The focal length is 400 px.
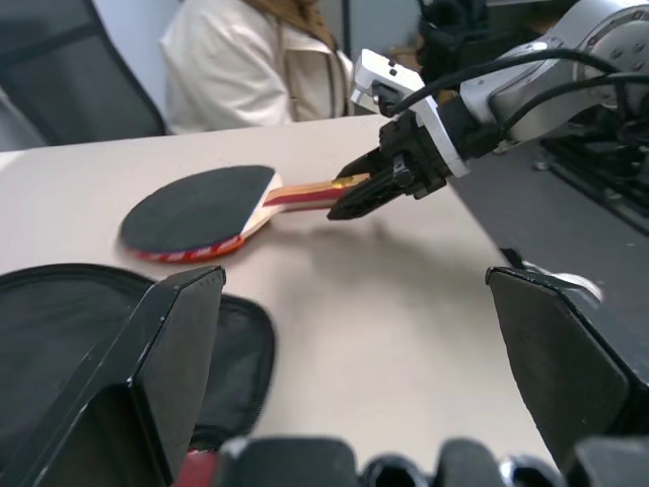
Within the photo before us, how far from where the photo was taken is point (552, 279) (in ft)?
0.272

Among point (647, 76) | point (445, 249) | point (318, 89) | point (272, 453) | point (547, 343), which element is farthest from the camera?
point (318, 89)

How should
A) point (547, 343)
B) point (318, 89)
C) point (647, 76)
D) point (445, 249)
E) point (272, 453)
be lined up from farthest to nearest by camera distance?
point (318, 89)
point (445, 249)
point (647, 76)
point (547, 343)
point (272, 453)

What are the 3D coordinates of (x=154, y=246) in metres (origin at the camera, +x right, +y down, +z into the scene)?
(-0.159, 0.000, 0.374)

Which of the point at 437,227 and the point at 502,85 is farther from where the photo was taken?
the point at 437,227

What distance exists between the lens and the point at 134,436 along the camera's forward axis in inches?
2.40

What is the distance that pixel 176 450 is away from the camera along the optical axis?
0.069 meters

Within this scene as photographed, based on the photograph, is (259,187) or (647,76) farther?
(259,187)

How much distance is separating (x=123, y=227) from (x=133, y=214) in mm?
26

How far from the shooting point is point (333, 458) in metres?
0.049

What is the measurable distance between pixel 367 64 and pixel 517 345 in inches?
9.36

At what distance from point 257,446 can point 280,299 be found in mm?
269

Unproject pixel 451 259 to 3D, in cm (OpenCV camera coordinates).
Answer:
(10.9, 1.1, 34.1)

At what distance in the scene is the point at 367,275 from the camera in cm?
33.2

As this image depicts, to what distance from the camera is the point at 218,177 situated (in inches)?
18.95

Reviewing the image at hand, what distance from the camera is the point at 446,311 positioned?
11.54 inches

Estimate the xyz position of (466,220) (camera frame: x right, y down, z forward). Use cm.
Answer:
(13.8, -2.5, 38.7)

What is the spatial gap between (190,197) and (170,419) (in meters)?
0.411

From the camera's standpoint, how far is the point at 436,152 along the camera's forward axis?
29.2 centimetres

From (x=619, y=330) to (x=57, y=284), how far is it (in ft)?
1.302

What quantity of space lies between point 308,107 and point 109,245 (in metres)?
0.761

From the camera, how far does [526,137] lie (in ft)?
0.889
